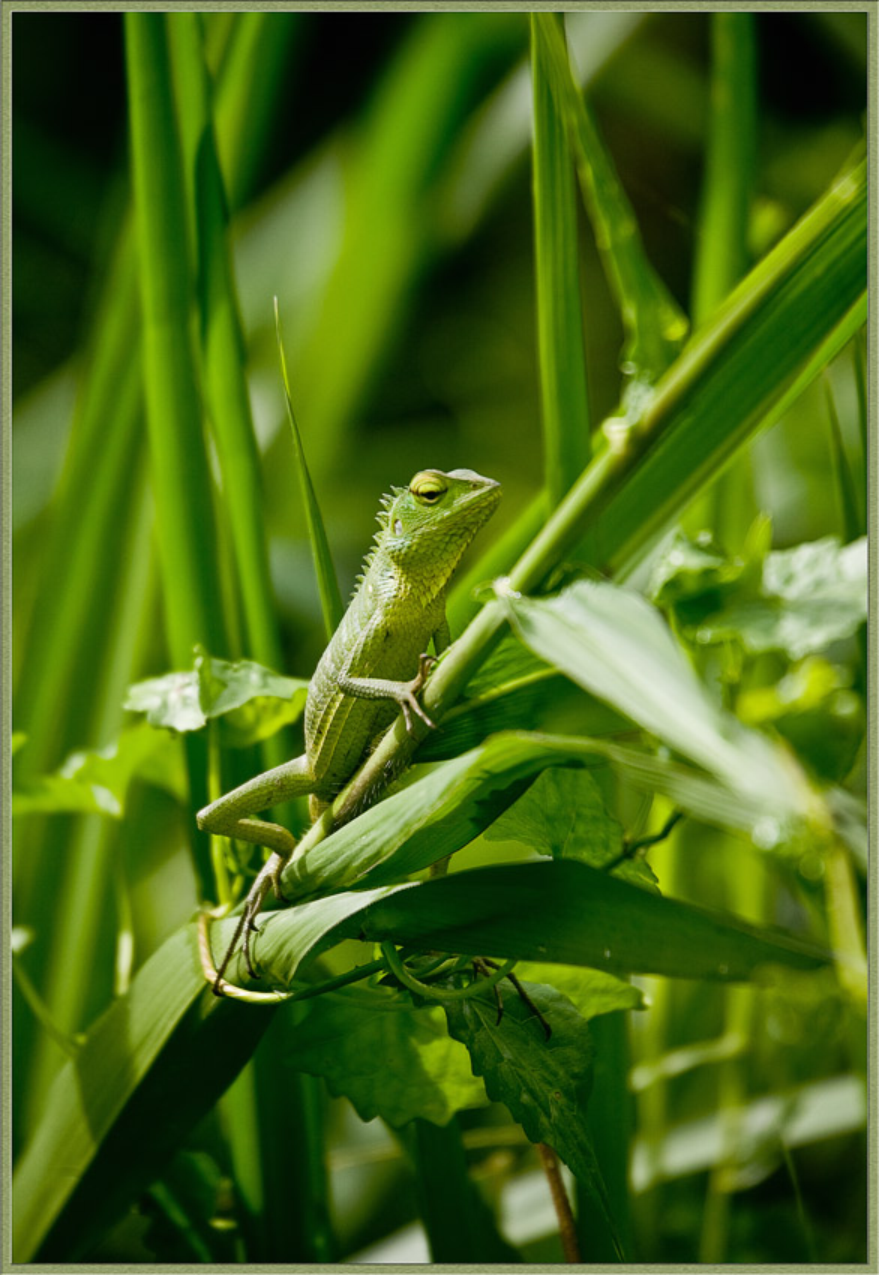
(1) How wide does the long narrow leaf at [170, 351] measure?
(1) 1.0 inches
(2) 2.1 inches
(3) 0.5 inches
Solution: 3
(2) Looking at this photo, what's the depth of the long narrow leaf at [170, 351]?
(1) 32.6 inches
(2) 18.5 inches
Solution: 2
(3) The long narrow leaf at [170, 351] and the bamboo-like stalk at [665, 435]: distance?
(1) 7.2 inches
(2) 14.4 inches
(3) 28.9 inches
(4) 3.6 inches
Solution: 1
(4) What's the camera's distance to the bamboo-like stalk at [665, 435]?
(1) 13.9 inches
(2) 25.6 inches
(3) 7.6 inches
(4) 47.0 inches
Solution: 1
